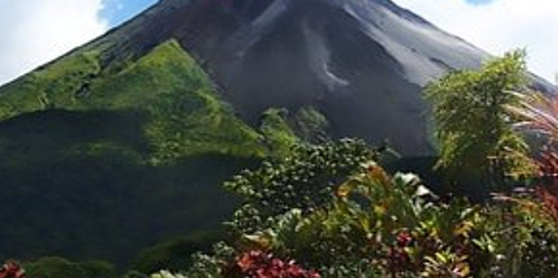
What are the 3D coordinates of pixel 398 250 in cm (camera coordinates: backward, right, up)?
(-1865, 224, -209)

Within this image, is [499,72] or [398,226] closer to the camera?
[499,72]

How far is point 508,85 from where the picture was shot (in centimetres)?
1593

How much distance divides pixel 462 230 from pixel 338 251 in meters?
16.6

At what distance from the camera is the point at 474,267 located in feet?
62.3

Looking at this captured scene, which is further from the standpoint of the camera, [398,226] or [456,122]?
[398,226]

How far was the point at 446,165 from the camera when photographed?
658 inches

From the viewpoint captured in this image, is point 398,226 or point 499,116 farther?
point 398,226

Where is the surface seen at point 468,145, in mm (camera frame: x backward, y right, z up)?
(-15627, 2945, -112)

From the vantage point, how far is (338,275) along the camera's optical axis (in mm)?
34046

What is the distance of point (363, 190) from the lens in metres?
19.6

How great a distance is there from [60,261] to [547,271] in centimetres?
5305

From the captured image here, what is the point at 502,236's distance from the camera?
1374 centimetres

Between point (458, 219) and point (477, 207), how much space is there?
69 cm

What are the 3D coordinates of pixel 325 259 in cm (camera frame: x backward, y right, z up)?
(-3792, 177, -462)

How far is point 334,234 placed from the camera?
27438 millimetres

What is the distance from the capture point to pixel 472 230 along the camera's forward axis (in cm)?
1854

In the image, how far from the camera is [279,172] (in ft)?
200

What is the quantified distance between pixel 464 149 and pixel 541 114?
7.42m

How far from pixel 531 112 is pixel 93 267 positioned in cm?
6781

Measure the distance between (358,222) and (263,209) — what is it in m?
42.4
